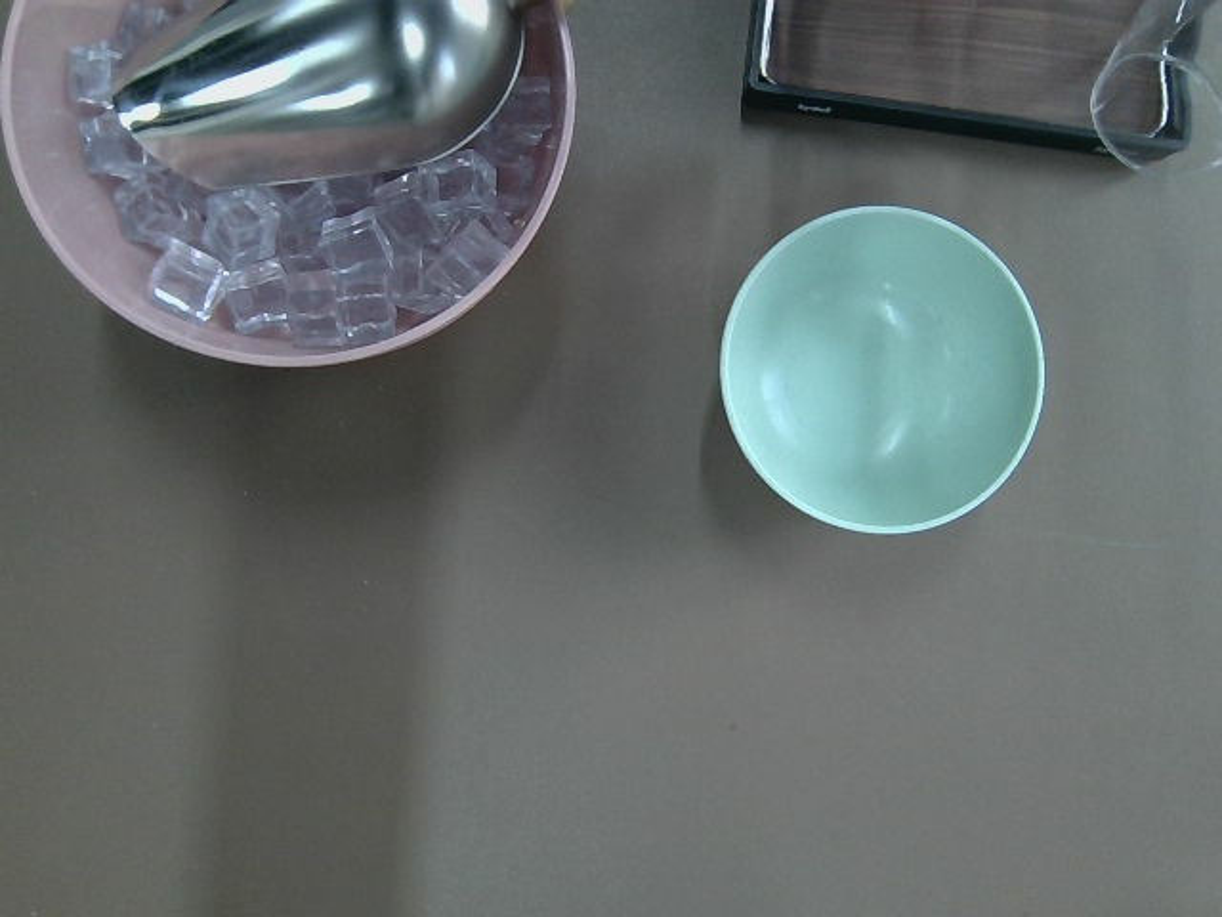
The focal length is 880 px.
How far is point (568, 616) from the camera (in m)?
0.401
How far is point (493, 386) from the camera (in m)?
0.404
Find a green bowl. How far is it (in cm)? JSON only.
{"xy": [884, 352], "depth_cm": 40.8}
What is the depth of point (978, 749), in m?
0.409
